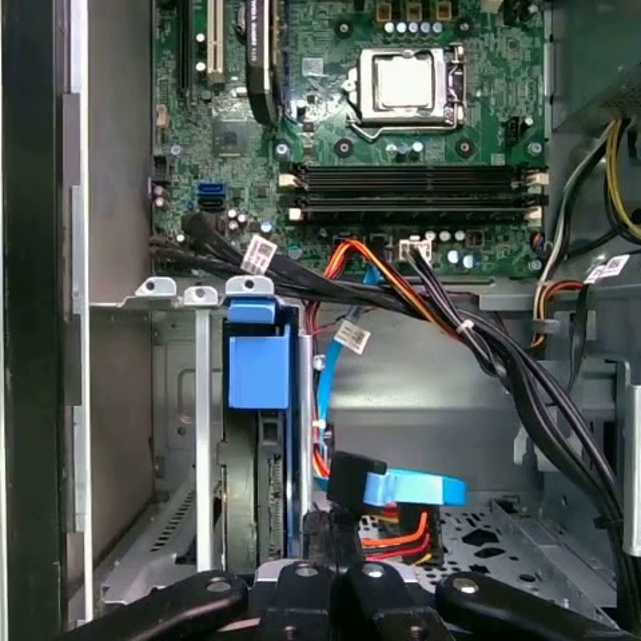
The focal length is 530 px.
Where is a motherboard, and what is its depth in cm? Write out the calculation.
Position in the image: (317, 123)
Opposite edges: (154, 138), (544, 138)
Size in pixels = 544 - 154 = 390 px
Real size ≈ 24.3 cm
Depth = focal length · real size / size in pixels = 530 · 24.3 / 390 = 33.0 cm
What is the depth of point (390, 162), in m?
0.328
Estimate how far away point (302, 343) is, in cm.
20.1
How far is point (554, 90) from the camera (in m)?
0.331
